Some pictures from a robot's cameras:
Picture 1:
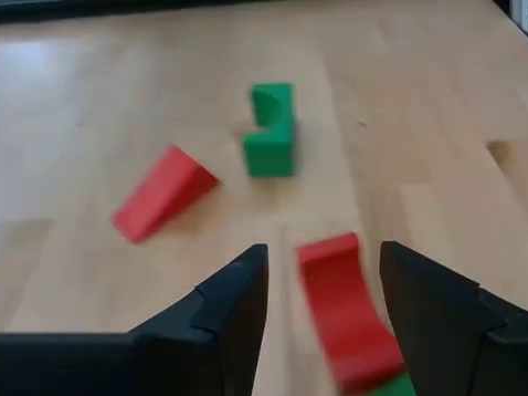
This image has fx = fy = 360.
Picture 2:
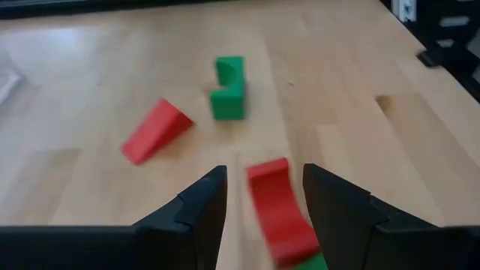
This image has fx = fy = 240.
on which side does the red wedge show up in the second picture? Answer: Left
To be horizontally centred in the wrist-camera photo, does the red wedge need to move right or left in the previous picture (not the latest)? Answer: Right
